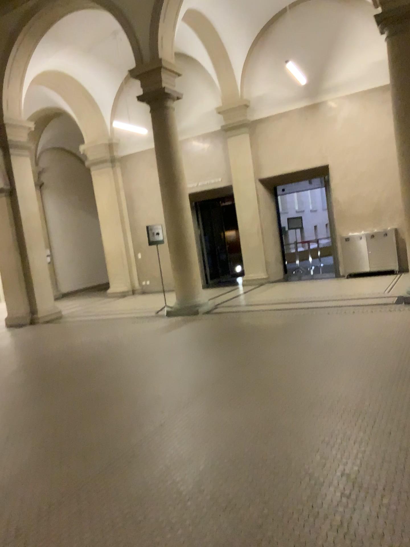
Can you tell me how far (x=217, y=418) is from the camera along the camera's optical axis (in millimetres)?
3508

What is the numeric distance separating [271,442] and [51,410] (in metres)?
2.22

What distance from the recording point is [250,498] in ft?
7.97

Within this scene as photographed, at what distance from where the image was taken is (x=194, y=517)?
2.34m

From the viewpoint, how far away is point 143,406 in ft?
13.1

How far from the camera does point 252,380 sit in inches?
169

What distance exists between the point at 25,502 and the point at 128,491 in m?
0.62

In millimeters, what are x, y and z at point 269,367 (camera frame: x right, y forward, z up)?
(652, 4582, -1002)

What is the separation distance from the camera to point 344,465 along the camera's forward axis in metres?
2.62

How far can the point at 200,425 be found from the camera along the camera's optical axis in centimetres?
343

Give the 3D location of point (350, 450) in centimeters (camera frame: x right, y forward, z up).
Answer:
(89, 278, -111)

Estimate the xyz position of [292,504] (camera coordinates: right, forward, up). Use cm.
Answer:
(45, 232, -120)

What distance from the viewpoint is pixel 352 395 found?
3.60m

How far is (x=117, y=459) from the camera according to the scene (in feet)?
10.1
